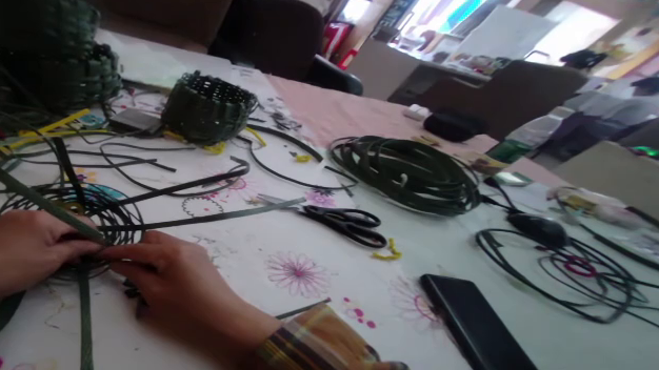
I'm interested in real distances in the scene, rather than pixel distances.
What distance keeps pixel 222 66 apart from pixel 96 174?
32.60 inches

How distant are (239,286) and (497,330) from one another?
0.320 m

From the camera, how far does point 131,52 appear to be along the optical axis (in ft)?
2.454

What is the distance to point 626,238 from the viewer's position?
1039mm

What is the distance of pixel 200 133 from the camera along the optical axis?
1.730 feet

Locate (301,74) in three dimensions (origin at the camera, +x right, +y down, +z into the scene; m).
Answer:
(-0.156, -0.726, 1.788)

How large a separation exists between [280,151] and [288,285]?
0.382 m

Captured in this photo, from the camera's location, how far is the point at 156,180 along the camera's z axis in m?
0.409

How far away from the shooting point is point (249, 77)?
41.22 inches

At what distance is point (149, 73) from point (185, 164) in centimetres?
38.7

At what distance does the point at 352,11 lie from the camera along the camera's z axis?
574.7 centimetres

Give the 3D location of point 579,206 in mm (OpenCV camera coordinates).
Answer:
(575, 82, 1124)

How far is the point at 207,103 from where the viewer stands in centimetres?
49.3

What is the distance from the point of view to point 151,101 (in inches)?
24.45

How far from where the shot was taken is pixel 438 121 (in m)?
1.270

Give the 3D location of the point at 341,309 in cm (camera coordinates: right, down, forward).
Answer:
(1.2, 17.6, 36.6)

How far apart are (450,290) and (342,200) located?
213 millimetres
